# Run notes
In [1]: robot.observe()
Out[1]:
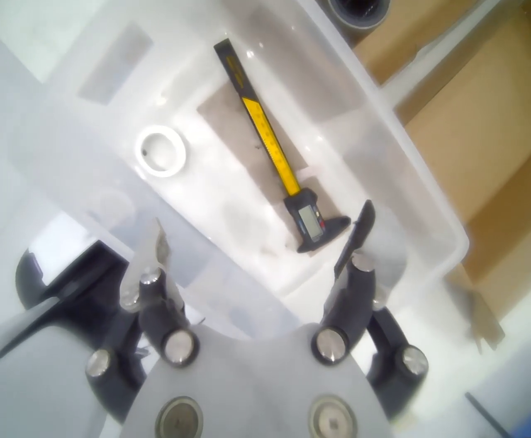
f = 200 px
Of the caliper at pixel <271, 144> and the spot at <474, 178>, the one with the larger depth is the spot at <474, 178>.
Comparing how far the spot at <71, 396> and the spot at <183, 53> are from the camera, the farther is the spot at <71, 396>.
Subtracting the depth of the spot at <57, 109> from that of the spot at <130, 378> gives -56 mm.
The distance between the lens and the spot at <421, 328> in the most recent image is 315 mm.
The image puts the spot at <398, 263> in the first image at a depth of 81 mm.
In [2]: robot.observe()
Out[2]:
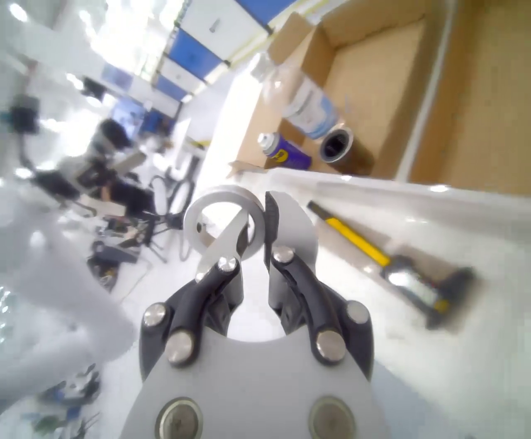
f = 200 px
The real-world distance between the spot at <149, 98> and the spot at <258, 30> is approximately 2526 mm.
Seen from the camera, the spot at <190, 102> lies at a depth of 4724 mm.
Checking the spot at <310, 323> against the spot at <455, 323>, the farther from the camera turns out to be the spot at <455, 323>.
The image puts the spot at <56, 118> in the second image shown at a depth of 3396 mm.
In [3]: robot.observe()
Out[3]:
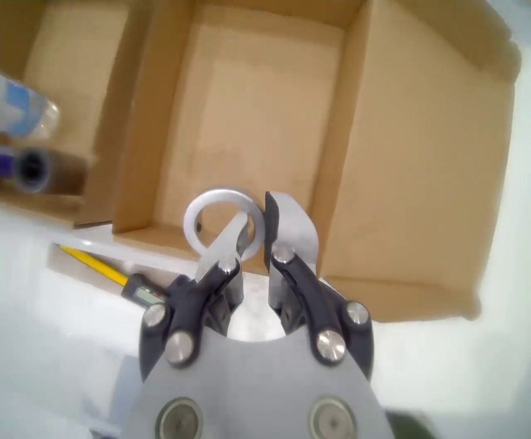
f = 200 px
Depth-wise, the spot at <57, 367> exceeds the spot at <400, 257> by 63 mm.
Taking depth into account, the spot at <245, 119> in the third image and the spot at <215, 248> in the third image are 205 mm apart.
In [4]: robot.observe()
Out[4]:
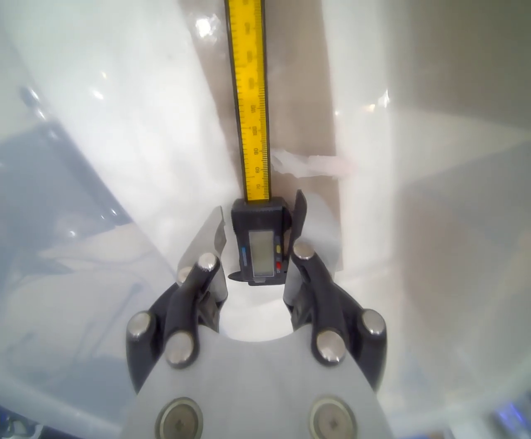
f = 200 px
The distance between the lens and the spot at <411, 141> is 110 mm.
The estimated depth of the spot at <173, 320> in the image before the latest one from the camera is 66 mm.
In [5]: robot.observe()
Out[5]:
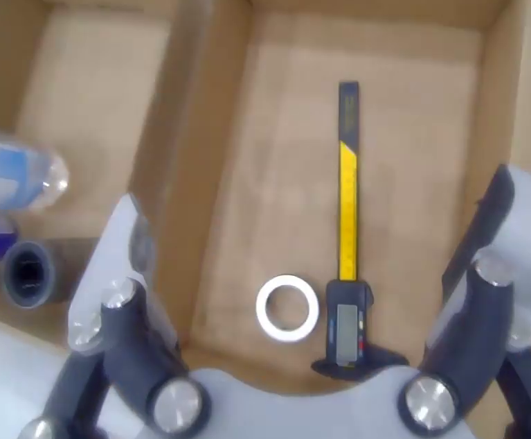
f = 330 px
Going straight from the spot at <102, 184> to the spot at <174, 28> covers 165 mm.
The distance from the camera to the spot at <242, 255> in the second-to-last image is 121 mm.
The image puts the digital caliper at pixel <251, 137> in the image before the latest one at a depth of 99 mm.
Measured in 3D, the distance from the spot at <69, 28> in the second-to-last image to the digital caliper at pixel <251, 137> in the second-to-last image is 97 mm.
